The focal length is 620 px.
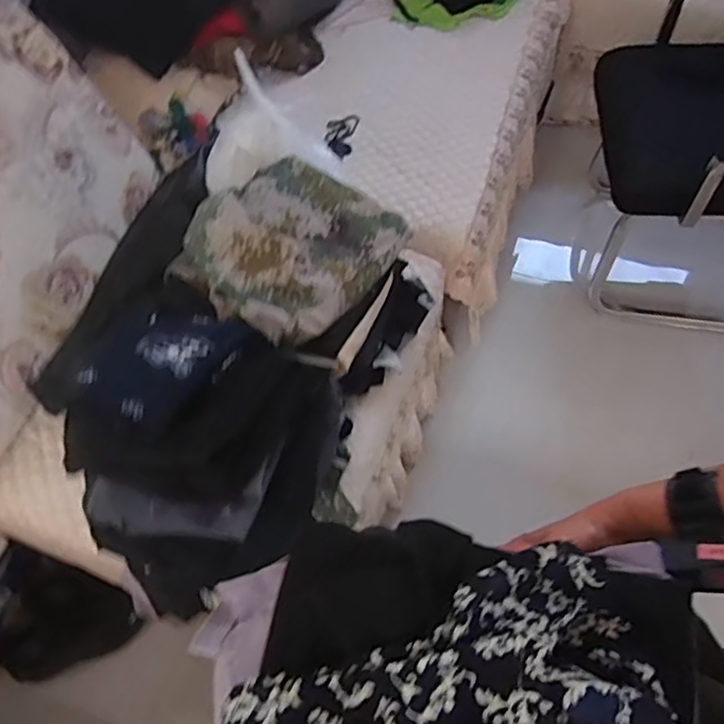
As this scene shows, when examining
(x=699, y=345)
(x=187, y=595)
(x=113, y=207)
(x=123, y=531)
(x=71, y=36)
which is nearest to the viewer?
(x=123, y=531)

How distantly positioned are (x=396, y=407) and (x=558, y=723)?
85.8cm

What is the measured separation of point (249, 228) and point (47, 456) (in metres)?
0.519

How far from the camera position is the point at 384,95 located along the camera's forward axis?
4.501 feet

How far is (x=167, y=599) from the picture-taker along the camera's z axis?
84.5 cm

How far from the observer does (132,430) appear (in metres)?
0.687

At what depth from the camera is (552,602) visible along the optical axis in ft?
1.094

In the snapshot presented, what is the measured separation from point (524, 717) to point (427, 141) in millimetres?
1206

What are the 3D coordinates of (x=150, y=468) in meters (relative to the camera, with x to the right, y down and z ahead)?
(-0.231, 0.121, 0.692)

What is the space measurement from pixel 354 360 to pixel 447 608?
608 mm

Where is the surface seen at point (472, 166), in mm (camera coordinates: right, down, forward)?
(225, -387, 1266)

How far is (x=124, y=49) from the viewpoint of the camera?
1302mm

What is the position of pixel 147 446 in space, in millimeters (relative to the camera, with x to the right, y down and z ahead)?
(-231, 95, 686)

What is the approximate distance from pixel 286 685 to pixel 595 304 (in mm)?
1420

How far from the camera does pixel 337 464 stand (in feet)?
2.881

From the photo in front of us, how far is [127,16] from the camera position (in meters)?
1.298

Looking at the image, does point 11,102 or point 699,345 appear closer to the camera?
point 11,102

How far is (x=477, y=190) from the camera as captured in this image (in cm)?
124.7

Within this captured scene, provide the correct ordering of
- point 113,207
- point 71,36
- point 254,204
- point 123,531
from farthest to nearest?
point 71,36, point 113,207, point 254,204, point 123,531

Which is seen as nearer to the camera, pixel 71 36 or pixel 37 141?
pixel 37 141

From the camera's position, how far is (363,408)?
103.0cm

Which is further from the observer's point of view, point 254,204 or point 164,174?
point 164,174

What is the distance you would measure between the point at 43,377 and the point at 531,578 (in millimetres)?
937
